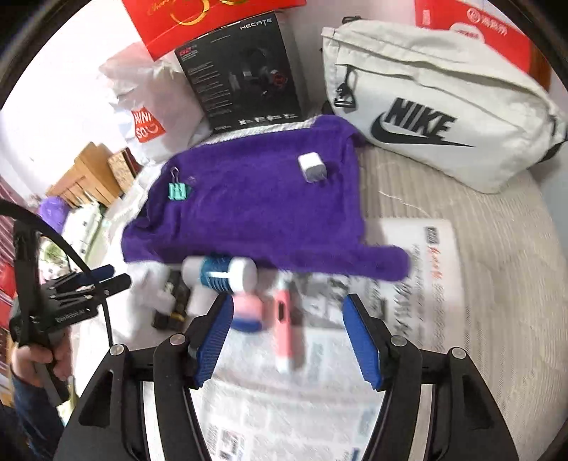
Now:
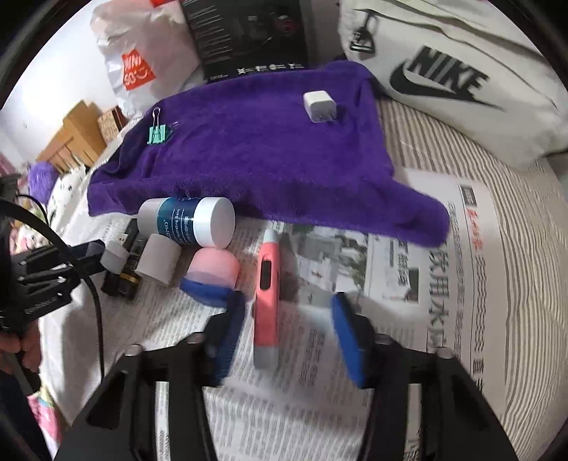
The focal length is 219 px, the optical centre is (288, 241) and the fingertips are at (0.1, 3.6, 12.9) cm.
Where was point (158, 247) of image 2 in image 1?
[201, 295]
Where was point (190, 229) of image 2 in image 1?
[226, 282]
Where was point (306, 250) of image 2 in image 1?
[308, 291]
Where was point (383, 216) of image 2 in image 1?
[358, 268]
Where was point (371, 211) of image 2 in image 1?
[349, 265]
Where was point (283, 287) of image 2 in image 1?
[293, 317]
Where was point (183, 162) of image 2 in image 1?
[206, 221]
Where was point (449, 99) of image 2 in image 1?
[422, 143]
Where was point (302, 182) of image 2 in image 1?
[301, 250]
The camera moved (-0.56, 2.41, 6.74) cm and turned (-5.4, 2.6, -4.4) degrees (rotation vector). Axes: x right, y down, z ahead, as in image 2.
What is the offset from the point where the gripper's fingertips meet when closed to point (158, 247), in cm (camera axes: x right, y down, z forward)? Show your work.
In image 1: (201, 295)
Lens distortion: too large to triangulate
Depth ≈ 13.6 cm
Right of the camera ≈ -9.3 cm
Down from the camera ≈ 0.4 cm
From the fingertips = (right, down, depth) - fingertips = (-9.3, 0.4, 13.6) - (0.1, 3.6, 12.9) = (-9.4, -3.2, 0.7) cm
Is that point where the fingertips would close? no
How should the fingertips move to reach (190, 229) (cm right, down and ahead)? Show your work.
In image 1: (226, 282)
Lens distortion: too large to triangulate
Depth ≈ 13.3 cm
Right of the camera ≈ -6.4 cm
Down from the camera ≈ -0.8 cm
From the fingertips = (right, down, depth) - fingertips = (-6.4, -0.8, 13.3) - (0.1, 3.6, 12.9) = (-6.5, -4.4, 0.4) cm
Is that point where the fingertips would close? no
